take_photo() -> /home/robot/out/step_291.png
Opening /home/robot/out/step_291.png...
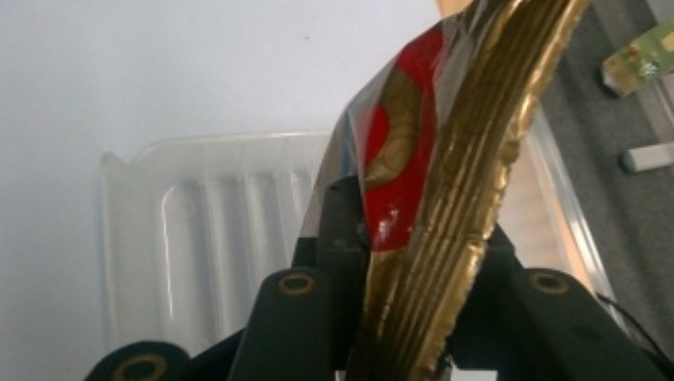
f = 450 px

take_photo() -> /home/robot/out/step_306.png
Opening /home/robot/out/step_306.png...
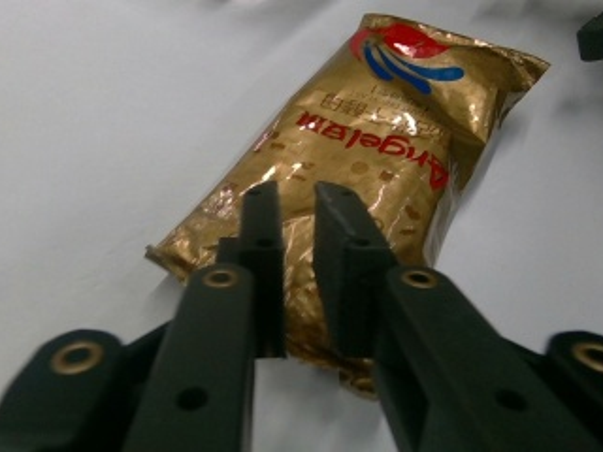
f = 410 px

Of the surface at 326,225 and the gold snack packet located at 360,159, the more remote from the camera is the gold snack packet located at 360,159.
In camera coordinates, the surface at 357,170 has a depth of 154 mm.
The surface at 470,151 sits 171 mm from the camera.
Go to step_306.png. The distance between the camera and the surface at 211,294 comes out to 72 mm.
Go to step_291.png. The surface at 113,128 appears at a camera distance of 299 mm.
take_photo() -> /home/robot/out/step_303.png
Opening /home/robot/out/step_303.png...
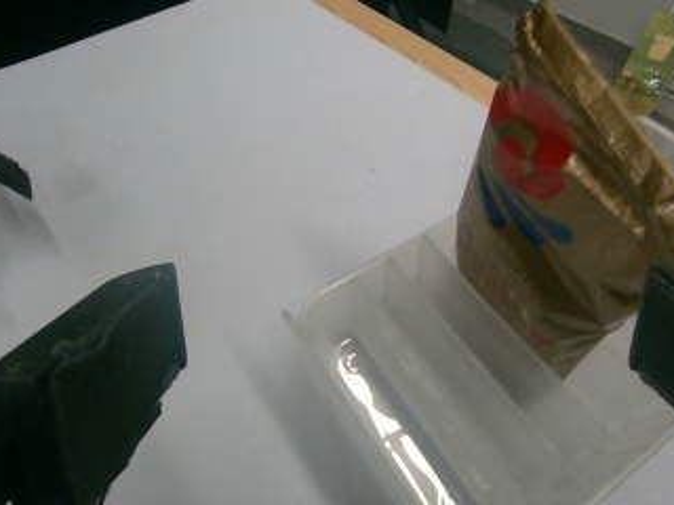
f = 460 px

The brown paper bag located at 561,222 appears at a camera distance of 147 mm.
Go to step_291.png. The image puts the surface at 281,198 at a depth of 311 mm.
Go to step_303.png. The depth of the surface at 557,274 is 162 mm.
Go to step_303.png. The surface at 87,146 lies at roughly 404 mm from the camera.
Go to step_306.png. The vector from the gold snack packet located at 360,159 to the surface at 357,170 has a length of 6 mm.
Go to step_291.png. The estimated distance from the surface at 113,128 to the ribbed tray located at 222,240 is 103 mm.
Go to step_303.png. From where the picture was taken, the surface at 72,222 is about 357 mm away.
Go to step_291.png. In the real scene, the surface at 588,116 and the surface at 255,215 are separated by 1278 mm, point to point.
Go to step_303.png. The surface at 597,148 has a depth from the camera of 123 mm.
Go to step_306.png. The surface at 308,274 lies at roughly 119 mm from the camera.
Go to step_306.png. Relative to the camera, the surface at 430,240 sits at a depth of 151 mm.
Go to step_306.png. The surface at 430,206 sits 150 mm from the camera.
